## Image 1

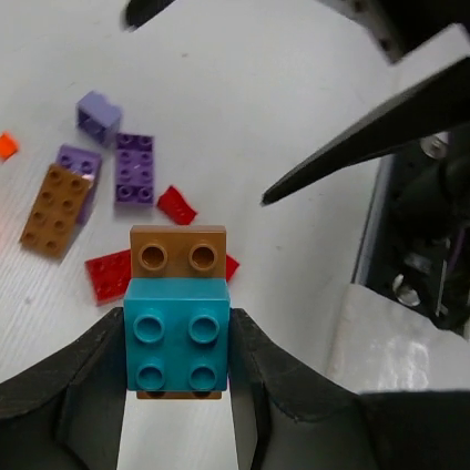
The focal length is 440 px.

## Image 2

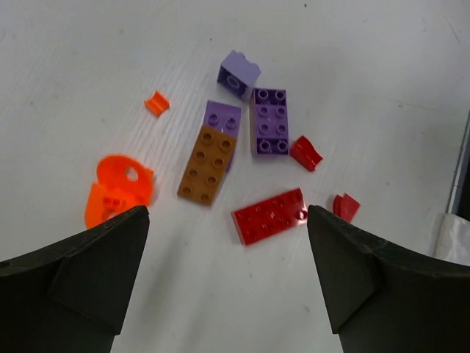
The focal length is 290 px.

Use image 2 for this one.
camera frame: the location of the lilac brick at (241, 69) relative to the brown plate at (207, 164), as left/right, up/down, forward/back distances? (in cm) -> 2.8 cm right; 8.3 cm up; 0.9 cm forward
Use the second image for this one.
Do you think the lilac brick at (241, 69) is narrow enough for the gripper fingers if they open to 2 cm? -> No
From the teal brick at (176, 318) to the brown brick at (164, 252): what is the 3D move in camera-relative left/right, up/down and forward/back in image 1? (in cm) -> 0.4 cm left; 2.0 cm up; 1.2 cm forward
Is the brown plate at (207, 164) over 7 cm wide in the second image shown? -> No
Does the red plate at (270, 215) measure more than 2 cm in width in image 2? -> Yes
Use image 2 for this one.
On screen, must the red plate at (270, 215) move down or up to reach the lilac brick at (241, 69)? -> Up
